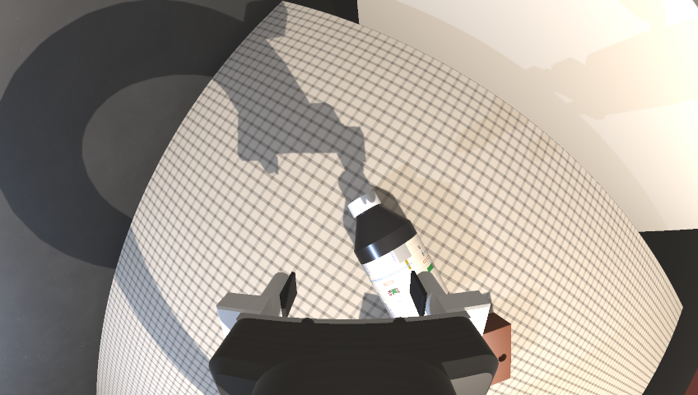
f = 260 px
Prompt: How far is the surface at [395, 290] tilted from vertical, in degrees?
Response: 65

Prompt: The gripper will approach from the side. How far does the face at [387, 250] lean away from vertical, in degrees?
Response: 85

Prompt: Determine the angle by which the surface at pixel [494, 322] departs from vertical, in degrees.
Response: 0

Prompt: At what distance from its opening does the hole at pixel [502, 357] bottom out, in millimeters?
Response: 6

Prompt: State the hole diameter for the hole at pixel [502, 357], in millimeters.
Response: 10

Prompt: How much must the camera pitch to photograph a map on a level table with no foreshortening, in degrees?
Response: 8

